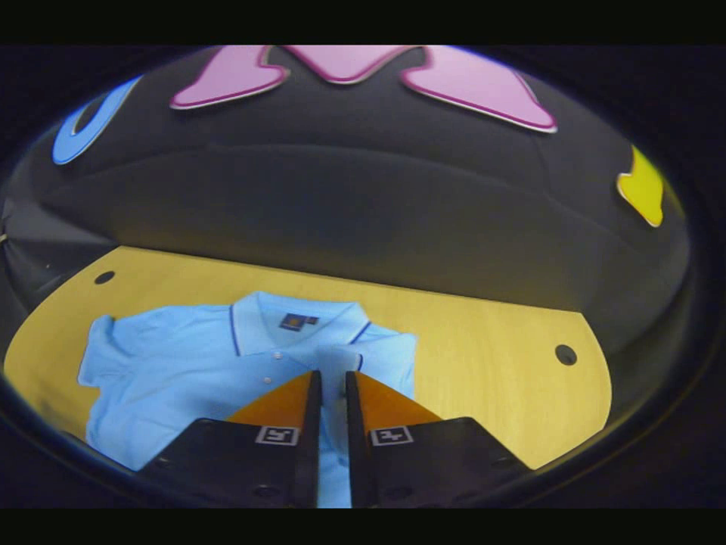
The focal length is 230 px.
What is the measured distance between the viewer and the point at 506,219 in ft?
0.754

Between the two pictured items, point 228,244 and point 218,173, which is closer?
point 218,173

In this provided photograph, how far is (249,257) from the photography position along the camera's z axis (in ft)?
1.184

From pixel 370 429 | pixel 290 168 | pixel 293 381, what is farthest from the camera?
pixel 290 168

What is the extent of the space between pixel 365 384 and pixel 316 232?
232mm

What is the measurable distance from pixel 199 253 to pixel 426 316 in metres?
0.439

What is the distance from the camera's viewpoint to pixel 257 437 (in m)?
0.053

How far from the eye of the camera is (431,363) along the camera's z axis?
262 millimetres

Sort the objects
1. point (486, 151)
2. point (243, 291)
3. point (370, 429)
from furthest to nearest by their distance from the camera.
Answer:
point (243, 291), point (486, 151), point (370, 429)

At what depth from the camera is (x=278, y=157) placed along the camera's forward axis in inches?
8.14

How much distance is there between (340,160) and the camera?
0.209 metres

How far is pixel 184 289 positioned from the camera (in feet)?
0.960

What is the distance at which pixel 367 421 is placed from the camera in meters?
0.080

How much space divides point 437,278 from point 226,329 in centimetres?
31.0

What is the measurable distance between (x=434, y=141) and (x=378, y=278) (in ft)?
0.815

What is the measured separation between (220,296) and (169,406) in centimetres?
21.4

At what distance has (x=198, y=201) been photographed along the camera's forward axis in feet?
0.842

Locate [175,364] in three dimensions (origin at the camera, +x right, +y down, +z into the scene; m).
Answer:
(-0.219, 0.121, 0.178)

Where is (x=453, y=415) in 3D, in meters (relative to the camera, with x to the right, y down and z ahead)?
(0.114, 0.180, 0.194)

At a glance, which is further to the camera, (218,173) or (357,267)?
(357,267)

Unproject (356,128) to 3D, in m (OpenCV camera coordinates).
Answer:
(0.001, -0.158, 0.175)

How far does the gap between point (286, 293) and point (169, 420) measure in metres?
0.279

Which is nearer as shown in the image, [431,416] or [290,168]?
[431,416]
